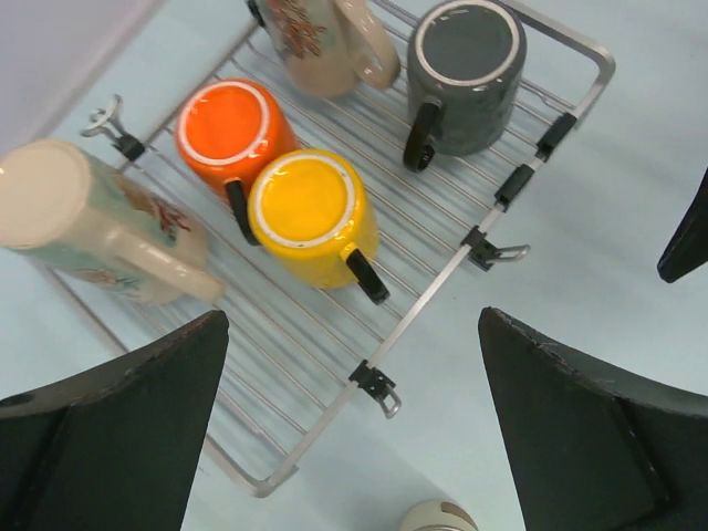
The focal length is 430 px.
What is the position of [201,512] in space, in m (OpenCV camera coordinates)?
(-0.137, 0.213, 0.375)

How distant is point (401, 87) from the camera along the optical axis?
1.459ft

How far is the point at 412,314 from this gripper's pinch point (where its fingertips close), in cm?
18.4

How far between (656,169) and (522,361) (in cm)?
38.5

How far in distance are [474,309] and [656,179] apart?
0.671 ft

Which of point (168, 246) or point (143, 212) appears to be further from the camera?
point (168, 246)

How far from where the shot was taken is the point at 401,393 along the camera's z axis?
37.7cm

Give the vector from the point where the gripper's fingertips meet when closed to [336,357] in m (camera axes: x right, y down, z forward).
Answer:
(-0.017, 0.063, 0.242)

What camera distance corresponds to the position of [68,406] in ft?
0.248

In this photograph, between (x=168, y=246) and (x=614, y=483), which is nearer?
(x=614, y=483)

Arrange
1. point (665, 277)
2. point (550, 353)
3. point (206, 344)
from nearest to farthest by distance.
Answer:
point (550, 353), point (206, 344), point (665, 277)

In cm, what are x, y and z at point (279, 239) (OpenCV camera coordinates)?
(-5.2, -1.9, 28.8)

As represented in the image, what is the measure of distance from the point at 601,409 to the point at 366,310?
33.1 cm

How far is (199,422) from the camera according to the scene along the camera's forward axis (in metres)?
0.128

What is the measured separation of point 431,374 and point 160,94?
0.422 meters

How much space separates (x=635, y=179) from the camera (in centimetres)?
39.1

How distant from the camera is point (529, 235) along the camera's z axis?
394mm

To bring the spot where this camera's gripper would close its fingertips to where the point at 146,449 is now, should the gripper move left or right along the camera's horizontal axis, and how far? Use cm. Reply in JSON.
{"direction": "left", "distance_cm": 4.7}

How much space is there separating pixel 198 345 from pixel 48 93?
528 mm

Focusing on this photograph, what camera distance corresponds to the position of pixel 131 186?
30.0 cm

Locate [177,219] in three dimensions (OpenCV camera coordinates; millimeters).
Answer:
(-147, -40, 350)

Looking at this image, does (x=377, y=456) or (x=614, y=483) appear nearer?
(x=614, y=483)

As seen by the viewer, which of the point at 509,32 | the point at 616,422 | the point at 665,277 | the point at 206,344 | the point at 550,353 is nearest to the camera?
the point at 616,422

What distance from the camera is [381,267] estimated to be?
1.318ft

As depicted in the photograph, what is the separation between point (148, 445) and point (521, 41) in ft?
1.054

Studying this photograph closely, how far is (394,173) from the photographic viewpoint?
424 millimetres

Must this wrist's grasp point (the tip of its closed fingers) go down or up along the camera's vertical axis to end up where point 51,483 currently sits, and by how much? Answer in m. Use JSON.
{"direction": "down", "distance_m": 0.018}
